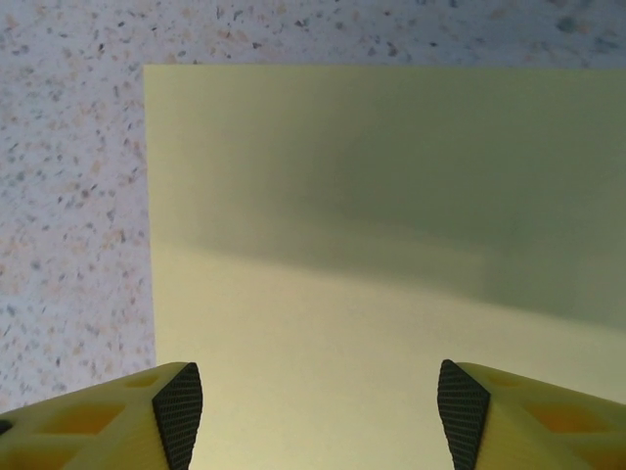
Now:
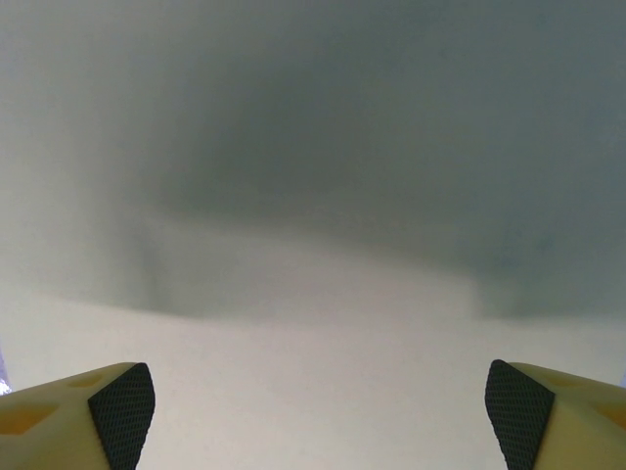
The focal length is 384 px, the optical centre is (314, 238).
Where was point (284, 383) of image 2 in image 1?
[297, 444]
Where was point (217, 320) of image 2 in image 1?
[242, 387]
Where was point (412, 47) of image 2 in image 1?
[365, 182]
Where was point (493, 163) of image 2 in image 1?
[443, 261]
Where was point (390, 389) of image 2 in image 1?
[388, 455]
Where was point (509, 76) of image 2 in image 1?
[443, 197]
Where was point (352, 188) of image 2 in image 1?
[334, 284]
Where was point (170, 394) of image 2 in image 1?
[210, 448]
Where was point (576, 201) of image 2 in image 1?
[524, 290]
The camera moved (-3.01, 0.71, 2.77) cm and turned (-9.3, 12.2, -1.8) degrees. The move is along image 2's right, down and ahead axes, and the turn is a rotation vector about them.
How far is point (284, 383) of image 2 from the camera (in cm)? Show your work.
Match in image 1: (297, 444)
Lens distortion: small
Without the rotation = (297, 444) rotated by (9.3, -12.2, 1.8) degrees = (212, 373)
Parallax in x = 212 - 284 = -72 px
Pixels from centre = 212 - 314 = -102 px
Depth = (focal length * move right - pixels from centre * move ahead) / parallax = (384 * (-3.01) - (-102) * 2.77) / (-72) = (-1155.84 - (-282.54)) / (-72) = -873.3 / (-72) = 12.1 cm
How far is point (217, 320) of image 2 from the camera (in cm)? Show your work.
Match in image 1: (242, 387)
Lens distortion: small
Without the rotation = (242, 387) rotated by (9.3, -12.2, 1.8) degrees = (154, 322)
Parallax in x = 154 - 217 = -63 px
Pixels from centre = 154 - 314 = -160 px
Depth = (focal length * move right - pixels from centre * move ahead) / parallax = (384 * (-3.01) - (-160) * 2.77) / (-63) = (-1155.84 - (-443.2)) / (-63) = -712.64 / (-63) = 11.3 cm
